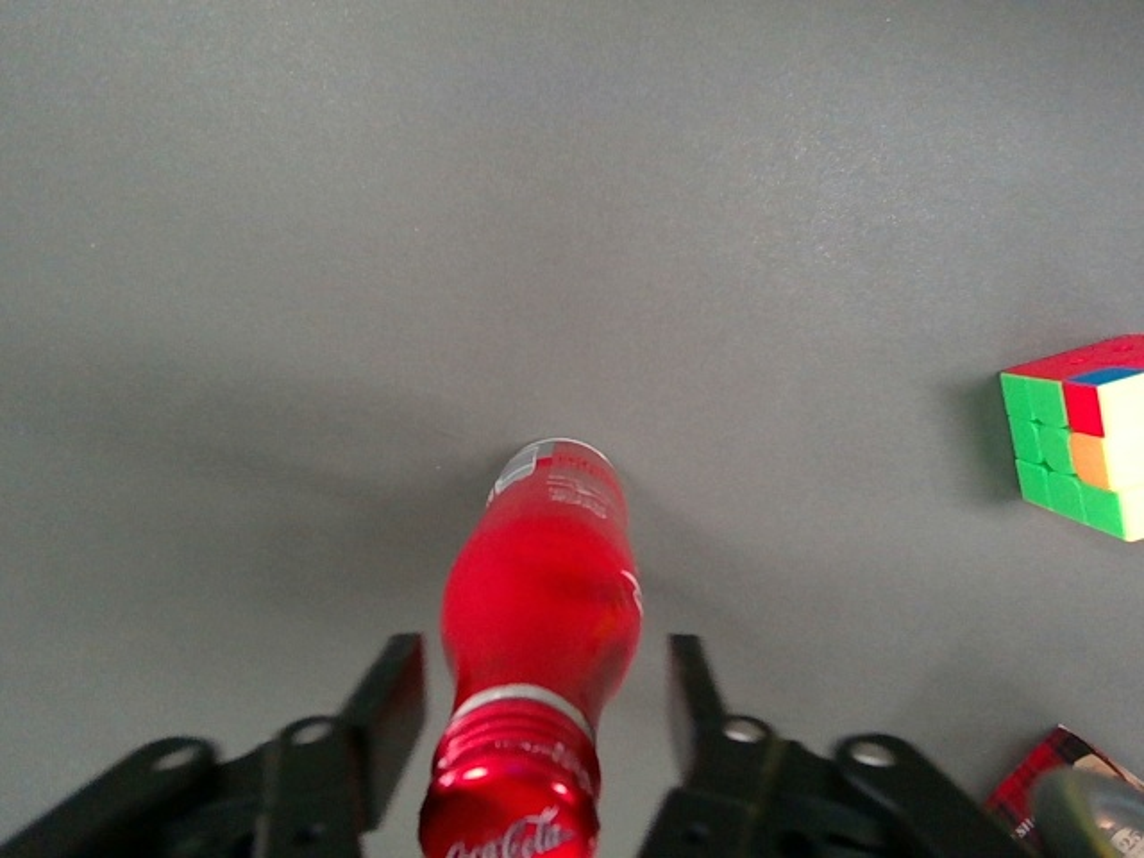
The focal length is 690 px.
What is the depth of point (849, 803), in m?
0.094
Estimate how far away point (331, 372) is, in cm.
27.8
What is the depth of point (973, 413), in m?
0.284
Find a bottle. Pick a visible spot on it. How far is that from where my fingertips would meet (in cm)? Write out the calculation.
Where the fingertips would meet: pixel (537, 666), depth ~ 15.5 cm
Bottle: pixel (542, 608), depth ~ 15.8 cm
Forward = object depth - fingertip depth = 15.8 - 15.5 = 0.3 cm
Right of the fingertips ~ 0.1 cm
Down from the fingertips ~ -1.2 cm
Distance = sqrt(forward**2 + right**2 + down**2) = sqrt(0.3**2 + 0.1**2 + (-1.2)**2) = 1.2 cm
